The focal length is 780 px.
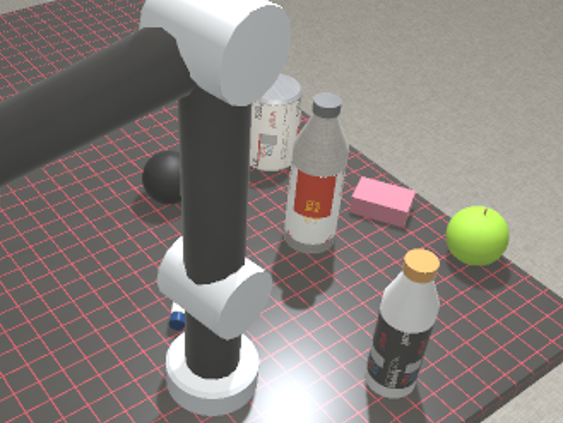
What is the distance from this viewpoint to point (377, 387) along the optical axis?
30.45 inches

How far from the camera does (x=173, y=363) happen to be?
741mm

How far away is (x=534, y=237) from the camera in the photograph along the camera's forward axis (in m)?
2.425

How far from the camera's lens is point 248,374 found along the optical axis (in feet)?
2.425

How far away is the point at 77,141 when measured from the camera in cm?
52.8

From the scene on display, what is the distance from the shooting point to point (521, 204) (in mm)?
2543

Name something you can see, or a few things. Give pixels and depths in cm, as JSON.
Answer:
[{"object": "ball", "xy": [163, 177], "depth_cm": 92.8}, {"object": "bottle", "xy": [317, 178], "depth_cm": 85.4}, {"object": "block", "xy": [382, 201], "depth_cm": 97.2}]

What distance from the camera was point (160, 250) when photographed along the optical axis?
0.909 metres

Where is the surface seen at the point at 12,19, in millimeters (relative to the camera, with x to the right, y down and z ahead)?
(-453, -323, 1310)

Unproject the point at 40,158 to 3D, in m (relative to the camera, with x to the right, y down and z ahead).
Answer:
(-0.165, -0.036, 0.530)

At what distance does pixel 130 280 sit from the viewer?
87.0 cm
